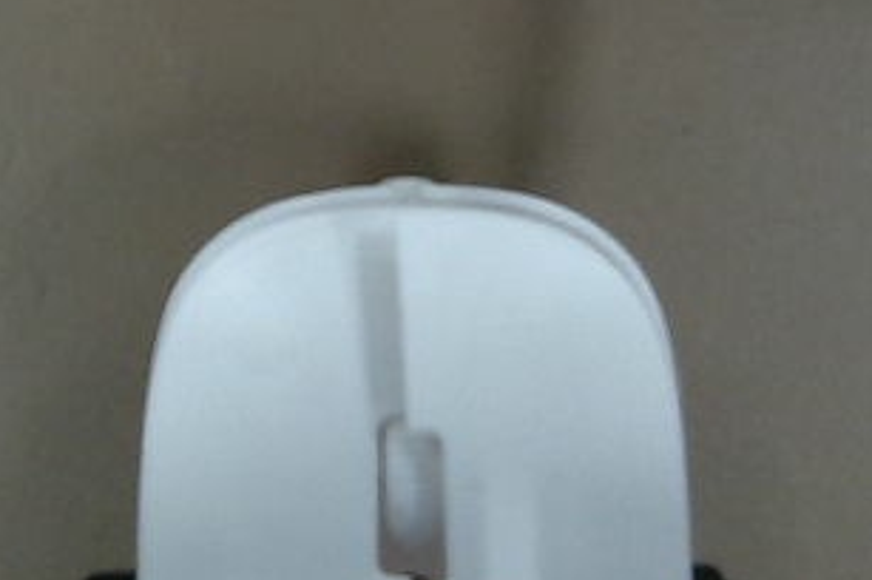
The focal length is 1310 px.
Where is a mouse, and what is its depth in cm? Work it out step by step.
Location: (418, 550)
Edge pixels: (140, 510), (685, 510)
Size in the image = 685 - 140 = 545 px
Real size ≈ 5.6 cm
Distance = focal length * real size / size in the image = 1310 * 5.6 / 545 = 13.5 cm
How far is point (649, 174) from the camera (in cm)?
15.9
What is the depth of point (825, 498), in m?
0.168
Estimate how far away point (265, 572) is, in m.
0.135
